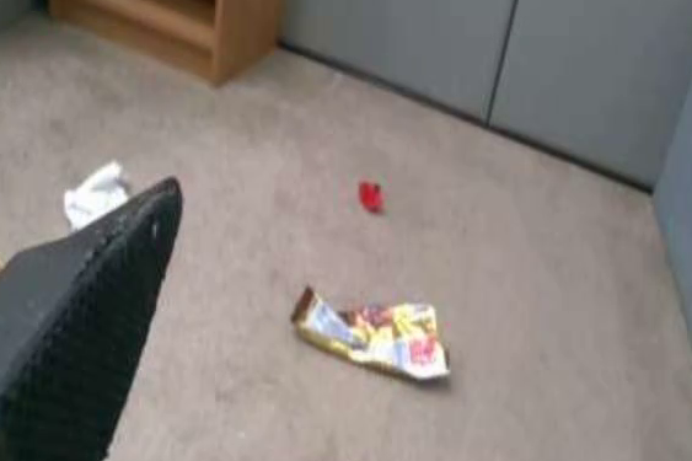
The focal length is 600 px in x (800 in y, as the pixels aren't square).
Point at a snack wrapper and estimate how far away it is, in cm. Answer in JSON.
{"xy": [386, 338], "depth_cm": 77.5}
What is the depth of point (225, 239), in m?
0.884
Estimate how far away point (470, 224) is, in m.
1.139
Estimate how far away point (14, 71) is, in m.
1.097
